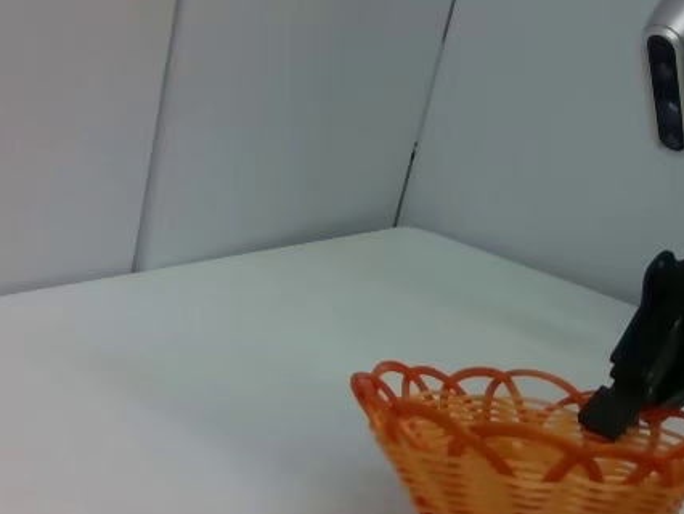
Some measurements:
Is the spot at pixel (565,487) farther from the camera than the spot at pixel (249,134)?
no
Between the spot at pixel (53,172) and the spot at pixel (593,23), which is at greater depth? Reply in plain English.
It's the spot at pixel (593,23).
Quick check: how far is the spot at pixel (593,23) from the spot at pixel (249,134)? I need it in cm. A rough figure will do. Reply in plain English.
Approximately 34cm.
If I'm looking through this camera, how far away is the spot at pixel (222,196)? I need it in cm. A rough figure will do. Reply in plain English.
It's about 68cm away.
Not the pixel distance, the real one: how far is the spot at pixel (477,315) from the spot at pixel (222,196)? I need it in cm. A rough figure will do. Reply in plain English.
approx 21cm
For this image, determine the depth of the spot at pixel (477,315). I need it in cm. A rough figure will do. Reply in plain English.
The camera is 72cm from the spot at pixel (477,315).
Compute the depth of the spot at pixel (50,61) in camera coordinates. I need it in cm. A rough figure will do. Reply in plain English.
The depth is 51cm.
